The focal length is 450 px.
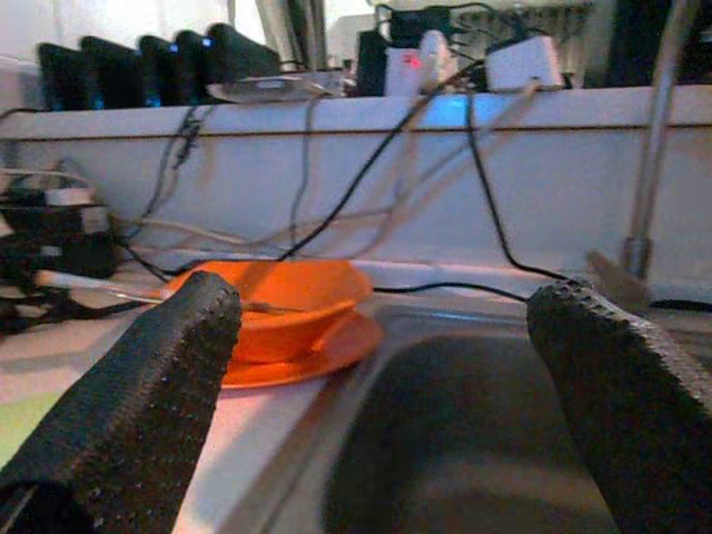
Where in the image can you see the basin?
[445,445]

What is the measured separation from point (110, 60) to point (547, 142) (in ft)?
2.05

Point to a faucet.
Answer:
(656, 134)

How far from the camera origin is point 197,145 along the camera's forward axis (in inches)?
23.13

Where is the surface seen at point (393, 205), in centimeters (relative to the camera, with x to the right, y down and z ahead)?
(4.5, -6.7, 52.3)

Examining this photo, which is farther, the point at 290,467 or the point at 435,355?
the point at 435,355

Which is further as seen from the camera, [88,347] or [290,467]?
[88,347]

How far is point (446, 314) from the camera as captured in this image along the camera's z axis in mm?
481

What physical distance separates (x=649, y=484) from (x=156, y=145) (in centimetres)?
66.0

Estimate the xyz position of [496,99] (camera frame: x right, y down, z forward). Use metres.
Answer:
(0.145, -0.167, 0.453)

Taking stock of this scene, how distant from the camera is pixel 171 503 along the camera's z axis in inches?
2.64

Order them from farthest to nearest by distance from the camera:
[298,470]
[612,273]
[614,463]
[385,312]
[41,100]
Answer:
[41,100], [385,312], [612,273], [298,470], [614,463]

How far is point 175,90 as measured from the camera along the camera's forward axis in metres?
0.65

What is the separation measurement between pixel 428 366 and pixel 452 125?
255mm

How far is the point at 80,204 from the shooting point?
59.4 centimetres

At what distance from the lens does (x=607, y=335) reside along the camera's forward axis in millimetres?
76

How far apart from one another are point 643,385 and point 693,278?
51.5cm

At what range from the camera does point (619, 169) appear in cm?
44.7

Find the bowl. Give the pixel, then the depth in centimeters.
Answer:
(295,283), 46.2 centimeters

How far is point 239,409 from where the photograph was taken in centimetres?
31.6
